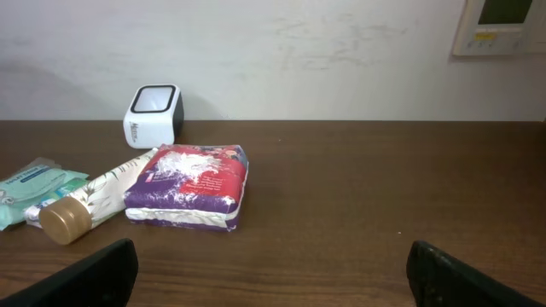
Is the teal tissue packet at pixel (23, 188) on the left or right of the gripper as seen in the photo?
Left.
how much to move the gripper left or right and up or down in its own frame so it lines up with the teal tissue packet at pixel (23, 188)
12.1in left and 4.4in down.
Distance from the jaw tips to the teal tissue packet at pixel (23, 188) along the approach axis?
8.5in.
